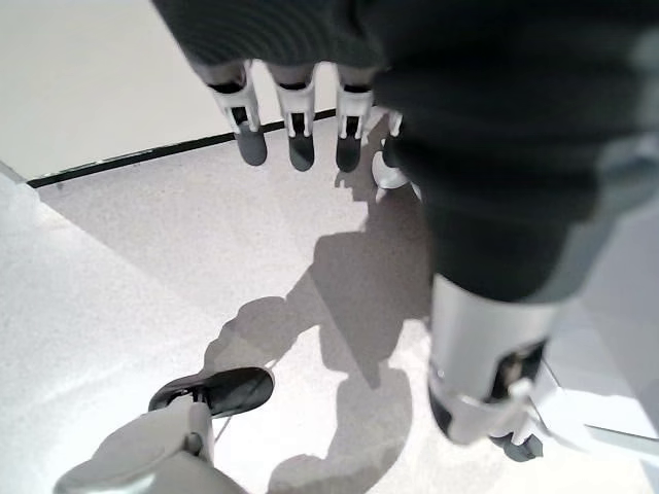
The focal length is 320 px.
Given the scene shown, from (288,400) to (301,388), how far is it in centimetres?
2.9

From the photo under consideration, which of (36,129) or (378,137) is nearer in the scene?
(36,129)

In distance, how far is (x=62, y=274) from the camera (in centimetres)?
54.8

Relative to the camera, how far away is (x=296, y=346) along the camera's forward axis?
23.20 inches

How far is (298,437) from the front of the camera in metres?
0.548

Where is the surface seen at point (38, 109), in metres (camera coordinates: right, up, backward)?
(-0.410, 0.232, -0.458)

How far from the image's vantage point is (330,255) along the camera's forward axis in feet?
2.128

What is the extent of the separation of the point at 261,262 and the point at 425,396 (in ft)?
1.338

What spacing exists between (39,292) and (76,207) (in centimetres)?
16.3

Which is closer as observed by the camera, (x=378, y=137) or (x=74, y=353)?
(x=74, y=353)

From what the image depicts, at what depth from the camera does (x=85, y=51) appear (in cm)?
41.3

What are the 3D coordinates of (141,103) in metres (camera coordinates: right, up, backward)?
(-0.295, 0.271, -0.517)

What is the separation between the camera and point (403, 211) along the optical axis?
708 millimetres

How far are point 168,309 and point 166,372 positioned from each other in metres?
0.107

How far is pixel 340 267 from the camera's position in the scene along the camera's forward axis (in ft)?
2.121

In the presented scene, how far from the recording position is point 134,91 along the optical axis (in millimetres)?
492

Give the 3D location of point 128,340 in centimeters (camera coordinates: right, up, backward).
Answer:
(-33.2, -11.6, -53.9)

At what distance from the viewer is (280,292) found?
0.611 meters

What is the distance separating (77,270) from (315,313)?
1.386 feet

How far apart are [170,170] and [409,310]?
21.95 inches

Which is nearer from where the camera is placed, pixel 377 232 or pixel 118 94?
pixel 118 94
